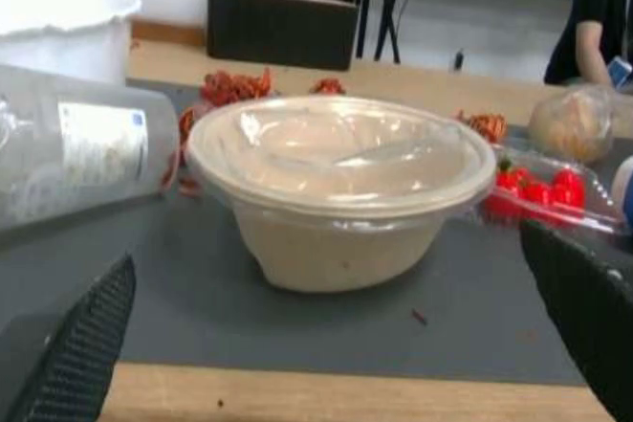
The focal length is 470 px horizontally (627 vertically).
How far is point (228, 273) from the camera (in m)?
0.30
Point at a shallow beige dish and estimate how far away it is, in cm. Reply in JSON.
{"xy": [341, 186], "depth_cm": 25.4}
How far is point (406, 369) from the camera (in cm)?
25.6
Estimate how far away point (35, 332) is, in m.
0.08
